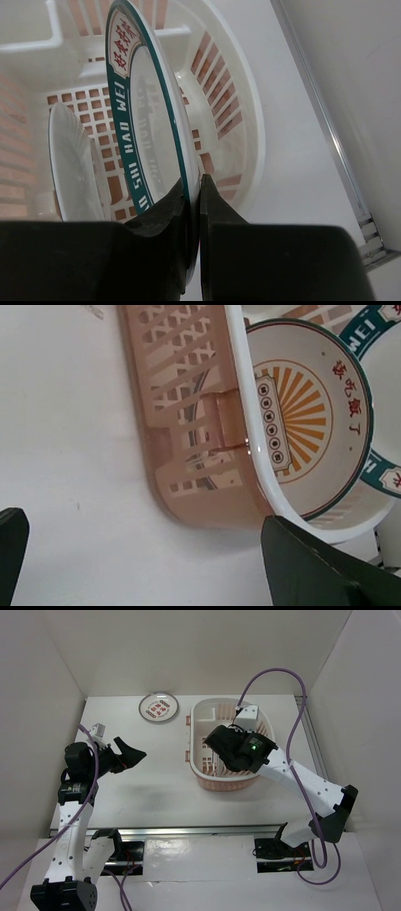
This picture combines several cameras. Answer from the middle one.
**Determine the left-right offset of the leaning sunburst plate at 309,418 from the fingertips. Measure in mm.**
right by 145

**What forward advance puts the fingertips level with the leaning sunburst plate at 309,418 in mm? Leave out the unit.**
217

